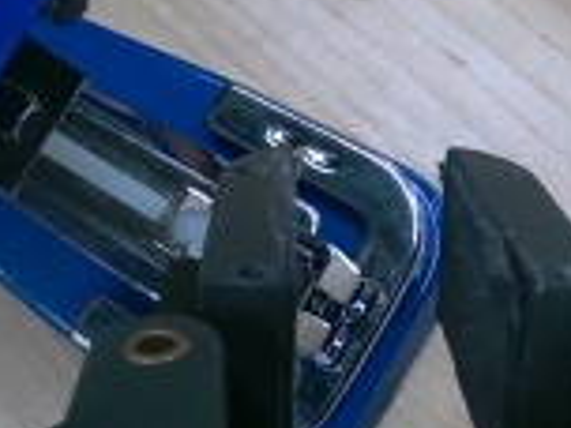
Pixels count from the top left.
The camera depth at the surface at (426, 103) is 15 centimeters.
The camera sees the stapler located at (77, 182) at a depth of 14 centimeters.
The distance separating the stapler located at (77, 182) and the surface at (463, 133) is roughly 7 centimeters.
The straight-line distance between the surface at (43, 279) and the surface at (234, 347) is 9 centimeters.
